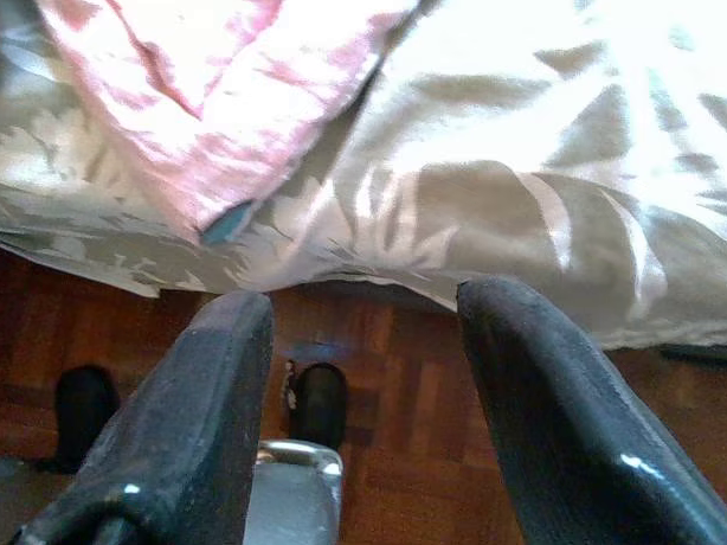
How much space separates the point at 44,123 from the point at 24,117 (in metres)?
0.010

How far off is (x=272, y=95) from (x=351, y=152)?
4.4 cm

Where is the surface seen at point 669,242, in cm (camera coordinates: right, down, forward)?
(15.8, -1.6, 24.3)

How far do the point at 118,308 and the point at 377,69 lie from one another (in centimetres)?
59.1

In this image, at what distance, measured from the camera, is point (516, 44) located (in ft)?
0.715

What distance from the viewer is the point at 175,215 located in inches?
9.37

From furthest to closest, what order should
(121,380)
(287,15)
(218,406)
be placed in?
(121,380) → (287,15) → (218,406)

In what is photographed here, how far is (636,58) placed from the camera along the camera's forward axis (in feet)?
0.718

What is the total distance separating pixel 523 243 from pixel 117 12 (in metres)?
0.219

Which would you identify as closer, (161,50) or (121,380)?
(161,50)

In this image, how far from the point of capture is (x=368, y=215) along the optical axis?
246 mm

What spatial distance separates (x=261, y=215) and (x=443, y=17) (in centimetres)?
13.3

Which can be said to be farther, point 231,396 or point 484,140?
point 484,140

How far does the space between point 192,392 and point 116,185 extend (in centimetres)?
22.9

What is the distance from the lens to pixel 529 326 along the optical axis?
0.073m

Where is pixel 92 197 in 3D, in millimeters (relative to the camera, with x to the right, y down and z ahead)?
(-149, -41, 258)

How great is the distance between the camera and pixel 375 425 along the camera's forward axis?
2.208 ft

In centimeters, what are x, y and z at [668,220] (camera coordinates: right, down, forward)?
(15.3, -2.6, 23.7)

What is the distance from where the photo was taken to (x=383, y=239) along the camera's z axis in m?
0.257

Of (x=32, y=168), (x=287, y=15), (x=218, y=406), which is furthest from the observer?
(x=32, y=168)

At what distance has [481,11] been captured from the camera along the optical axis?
21.8 cm

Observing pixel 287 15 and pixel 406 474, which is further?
pixel 406 474

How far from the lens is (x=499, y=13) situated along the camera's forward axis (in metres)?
0.218
